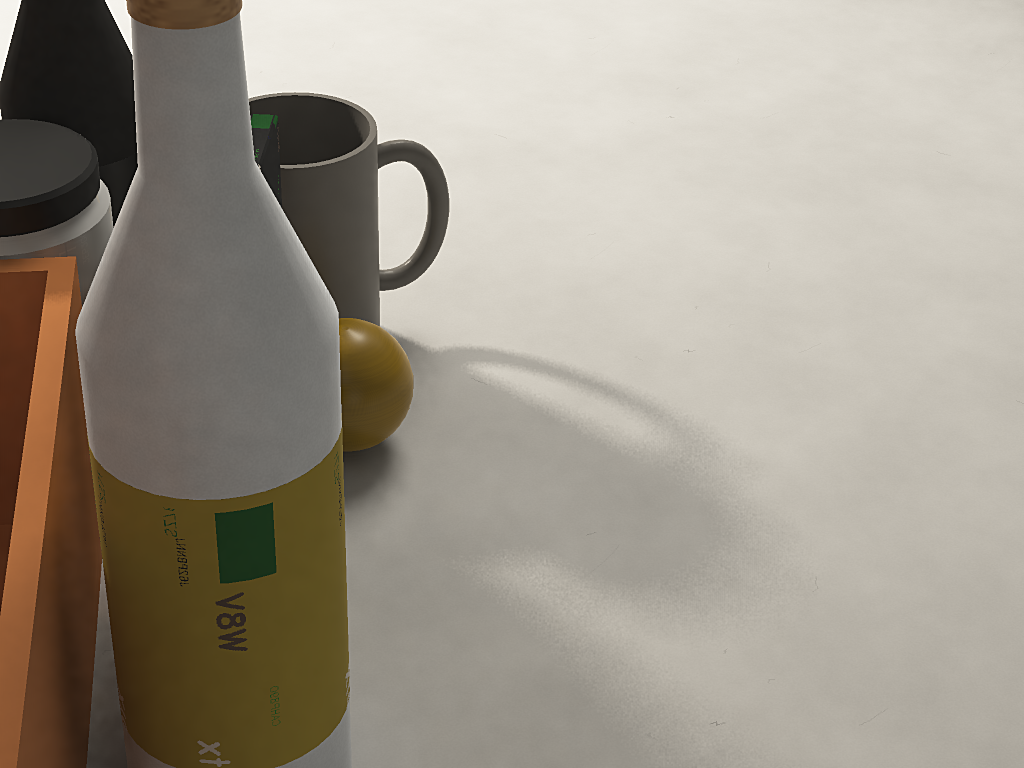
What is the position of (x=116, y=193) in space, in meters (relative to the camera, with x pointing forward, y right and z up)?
(0.799, -0.165, 0.079)

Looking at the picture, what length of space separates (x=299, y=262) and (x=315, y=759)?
0.576 ft

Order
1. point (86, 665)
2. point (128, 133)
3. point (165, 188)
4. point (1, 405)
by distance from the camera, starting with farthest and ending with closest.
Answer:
point (128, 133)
point (1, 405)
point (86, 665)
point (165, 188)

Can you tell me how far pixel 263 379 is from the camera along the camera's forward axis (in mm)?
531

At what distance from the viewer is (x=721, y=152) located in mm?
1065

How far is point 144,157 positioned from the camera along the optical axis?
517 millimetres

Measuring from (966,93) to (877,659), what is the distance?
20.35 inches

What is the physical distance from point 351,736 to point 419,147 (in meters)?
0.292

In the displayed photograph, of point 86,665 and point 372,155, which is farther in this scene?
point 372,155

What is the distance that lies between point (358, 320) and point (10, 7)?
515mm

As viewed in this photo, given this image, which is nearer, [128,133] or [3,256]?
[3,256]

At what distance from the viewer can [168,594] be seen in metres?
0.569

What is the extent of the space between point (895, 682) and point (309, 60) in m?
0.598

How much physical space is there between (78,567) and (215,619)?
0.118 m

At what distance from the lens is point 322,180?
806 millimetres

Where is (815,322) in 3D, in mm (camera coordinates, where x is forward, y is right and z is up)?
(919, 146, 30)

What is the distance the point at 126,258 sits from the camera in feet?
1.729

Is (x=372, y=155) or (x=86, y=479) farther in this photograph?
(x=372, y=155)

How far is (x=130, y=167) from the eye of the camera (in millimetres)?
799

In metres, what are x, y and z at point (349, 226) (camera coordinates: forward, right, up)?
(0.827, -0.070, 0.068)

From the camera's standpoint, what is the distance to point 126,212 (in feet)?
1.735

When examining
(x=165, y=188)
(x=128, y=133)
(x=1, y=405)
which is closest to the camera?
(x=165, y=188)

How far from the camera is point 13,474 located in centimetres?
75.7
